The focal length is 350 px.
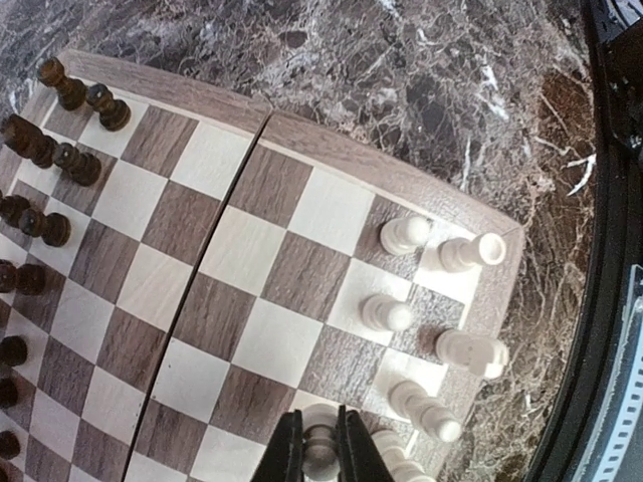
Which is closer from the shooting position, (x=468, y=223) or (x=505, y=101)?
(x=468, y=223)

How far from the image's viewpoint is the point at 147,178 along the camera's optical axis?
142 mm

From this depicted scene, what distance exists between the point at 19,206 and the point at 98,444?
121 mm

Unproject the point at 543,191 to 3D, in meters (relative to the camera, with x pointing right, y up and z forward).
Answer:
(0.151, 0.034, 0.190)

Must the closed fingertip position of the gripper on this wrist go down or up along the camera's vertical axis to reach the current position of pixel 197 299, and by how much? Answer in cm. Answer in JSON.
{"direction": "up", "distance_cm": 3.0}

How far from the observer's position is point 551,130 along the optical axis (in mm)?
198

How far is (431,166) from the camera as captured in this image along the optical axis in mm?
183

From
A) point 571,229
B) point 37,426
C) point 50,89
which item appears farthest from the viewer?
point 571,229

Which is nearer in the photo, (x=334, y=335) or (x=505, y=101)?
(x=334, y=335)

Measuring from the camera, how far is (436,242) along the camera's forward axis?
0.151 meters

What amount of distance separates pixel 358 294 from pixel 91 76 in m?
0.179

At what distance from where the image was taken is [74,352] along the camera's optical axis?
5.04 inches

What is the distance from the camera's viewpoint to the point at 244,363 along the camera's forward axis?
136 millimetres

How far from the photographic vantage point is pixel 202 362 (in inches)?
5.28

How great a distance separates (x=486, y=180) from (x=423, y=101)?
0.198ft

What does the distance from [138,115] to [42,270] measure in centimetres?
8.8

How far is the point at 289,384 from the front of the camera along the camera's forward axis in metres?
0.137

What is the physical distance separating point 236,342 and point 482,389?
140mm

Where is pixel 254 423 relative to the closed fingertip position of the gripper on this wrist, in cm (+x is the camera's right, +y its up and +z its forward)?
(-2.7, -2.3, 4.0)

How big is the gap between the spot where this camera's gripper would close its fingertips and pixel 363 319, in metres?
0.057

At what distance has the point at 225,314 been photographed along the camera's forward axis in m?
0.138

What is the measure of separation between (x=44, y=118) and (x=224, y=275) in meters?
0.137

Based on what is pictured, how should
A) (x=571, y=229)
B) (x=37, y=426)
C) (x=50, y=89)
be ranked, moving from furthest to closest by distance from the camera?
(x=571, y=229)
(x=50, y=89)
(x=37, y=426)

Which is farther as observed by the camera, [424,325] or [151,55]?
[151,55]

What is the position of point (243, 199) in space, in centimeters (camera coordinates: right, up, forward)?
(-2.9, 1.8, 14.4)

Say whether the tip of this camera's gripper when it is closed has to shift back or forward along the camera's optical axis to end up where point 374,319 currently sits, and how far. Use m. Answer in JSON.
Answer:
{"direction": "forward", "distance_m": 0.042}

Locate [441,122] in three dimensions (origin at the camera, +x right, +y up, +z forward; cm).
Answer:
(7.7, 7.2, 18.8)
